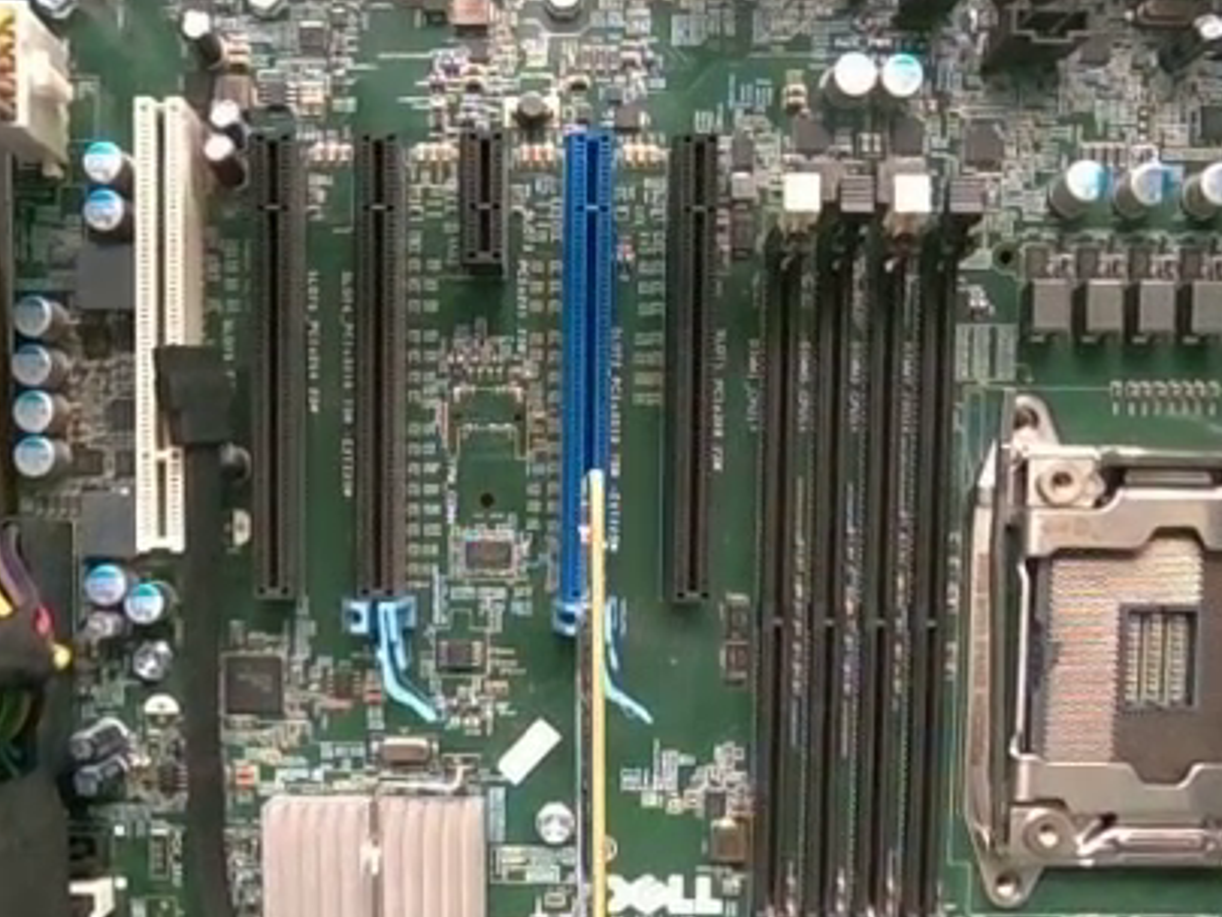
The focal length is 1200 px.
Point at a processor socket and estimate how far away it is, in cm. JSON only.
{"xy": [1153, 646], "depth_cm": 24.0}
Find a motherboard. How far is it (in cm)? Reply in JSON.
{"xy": [467, 261], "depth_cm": 22.8}
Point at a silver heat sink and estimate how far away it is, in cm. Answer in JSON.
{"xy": [376, 897], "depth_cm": 24.0}
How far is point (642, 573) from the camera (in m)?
0.242
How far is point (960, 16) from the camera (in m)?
0.234
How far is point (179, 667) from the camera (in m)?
0.234
